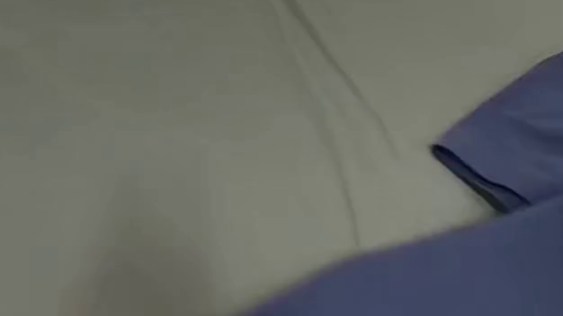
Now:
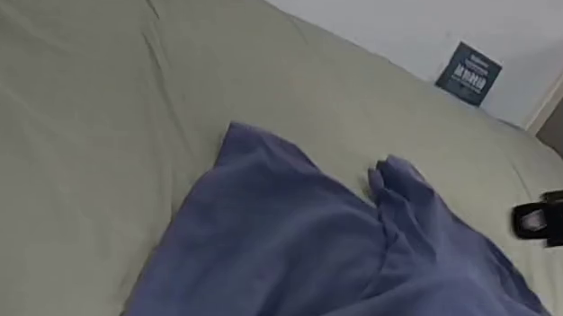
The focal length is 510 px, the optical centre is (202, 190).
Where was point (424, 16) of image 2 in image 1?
out of view
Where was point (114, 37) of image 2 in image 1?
out of view
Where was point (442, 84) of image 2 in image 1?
out of view
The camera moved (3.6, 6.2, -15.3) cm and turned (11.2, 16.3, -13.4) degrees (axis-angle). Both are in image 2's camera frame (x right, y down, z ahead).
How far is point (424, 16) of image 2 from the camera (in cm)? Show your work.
Same point in image 1: out of view, so can't triangulate
Estimated depth ≈ 115.1 cm
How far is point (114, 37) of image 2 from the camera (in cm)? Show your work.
Same point in image 1: out of view, so can't triangulate
Estimated depth ≈ 56.1 cm
